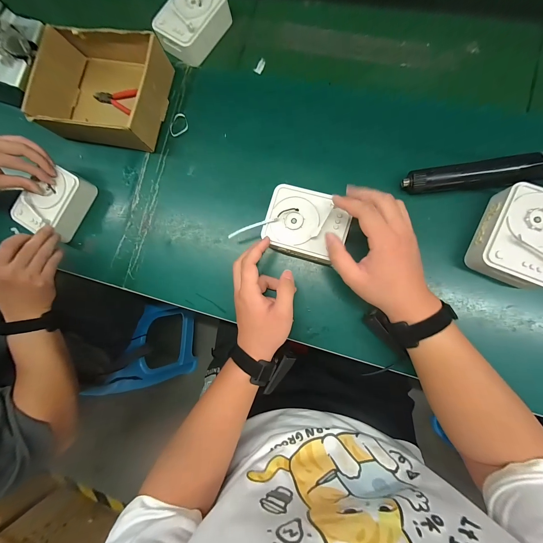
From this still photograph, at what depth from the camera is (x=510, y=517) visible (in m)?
0.25

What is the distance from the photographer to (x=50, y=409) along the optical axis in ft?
1.32

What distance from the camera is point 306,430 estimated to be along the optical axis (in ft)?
1.23

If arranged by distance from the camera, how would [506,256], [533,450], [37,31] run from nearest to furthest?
[533,450], [506,256], [37,31]

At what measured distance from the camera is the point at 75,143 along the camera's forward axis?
500 millimetres

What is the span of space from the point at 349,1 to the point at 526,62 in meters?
0.32

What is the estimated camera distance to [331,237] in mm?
324

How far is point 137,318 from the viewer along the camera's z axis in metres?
0.68

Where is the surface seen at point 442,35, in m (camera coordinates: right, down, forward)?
(0.295, -0.408, 0.424)

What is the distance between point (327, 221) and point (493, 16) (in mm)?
453

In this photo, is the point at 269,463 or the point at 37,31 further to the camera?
the point at 37,31

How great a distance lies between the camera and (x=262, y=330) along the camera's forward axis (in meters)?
0.34

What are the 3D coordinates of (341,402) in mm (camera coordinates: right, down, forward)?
(134, 250, 467)

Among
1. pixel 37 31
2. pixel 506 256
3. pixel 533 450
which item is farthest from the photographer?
pixel 37 31

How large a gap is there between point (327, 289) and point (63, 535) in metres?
1.46

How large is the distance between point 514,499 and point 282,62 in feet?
2.28

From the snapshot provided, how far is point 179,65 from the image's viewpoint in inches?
18.12

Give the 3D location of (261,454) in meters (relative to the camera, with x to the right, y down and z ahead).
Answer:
(-0.015, 0.271, 0.363)

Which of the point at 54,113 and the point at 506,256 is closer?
the point at 506,256

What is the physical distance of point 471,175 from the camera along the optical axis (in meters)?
0.35

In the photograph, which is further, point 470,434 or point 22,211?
point 22,211

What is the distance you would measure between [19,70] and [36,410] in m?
0.56

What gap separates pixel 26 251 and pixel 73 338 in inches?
7.75
